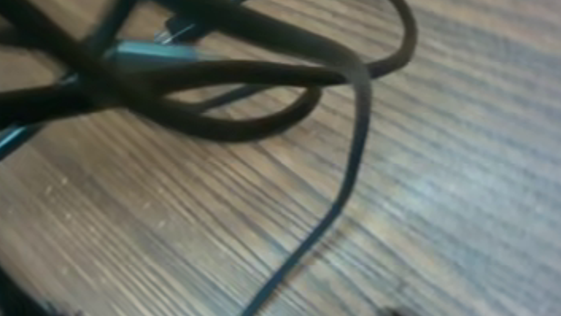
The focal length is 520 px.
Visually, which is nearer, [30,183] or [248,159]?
[248,159]

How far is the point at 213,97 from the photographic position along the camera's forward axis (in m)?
0.264

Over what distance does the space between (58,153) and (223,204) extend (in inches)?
4.06

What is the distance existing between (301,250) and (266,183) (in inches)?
1.40

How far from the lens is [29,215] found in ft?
0.905

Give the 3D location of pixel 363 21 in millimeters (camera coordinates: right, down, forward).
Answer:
(39, -67, 255)

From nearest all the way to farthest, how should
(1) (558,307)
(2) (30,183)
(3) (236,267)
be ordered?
(1) (558,307) → (3) (236,267) → (2) (30,183)

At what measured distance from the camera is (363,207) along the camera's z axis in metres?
0.239

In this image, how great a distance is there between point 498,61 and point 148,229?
0.601 ft

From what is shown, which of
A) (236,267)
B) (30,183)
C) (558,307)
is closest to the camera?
(558,307)

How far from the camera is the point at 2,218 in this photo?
11.01 inches

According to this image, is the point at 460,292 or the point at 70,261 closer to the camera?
the point at 460,292

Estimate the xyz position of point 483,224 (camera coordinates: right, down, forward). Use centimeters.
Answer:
(8.5, 2.8, 22.8)

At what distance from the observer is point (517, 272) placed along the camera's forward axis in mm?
222

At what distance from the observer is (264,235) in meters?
0.246

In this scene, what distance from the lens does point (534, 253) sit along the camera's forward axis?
0.222 m

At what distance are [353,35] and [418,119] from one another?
0.052m

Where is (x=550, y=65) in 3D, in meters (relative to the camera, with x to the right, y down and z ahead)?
(0.115, -0.040, 0.233)

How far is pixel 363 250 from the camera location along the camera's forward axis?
0.236 metres

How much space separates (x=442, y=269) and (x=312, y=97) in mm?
96

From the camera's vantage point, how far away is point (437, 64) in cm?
24.3

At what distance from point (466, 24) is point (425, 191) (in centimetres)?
7.9
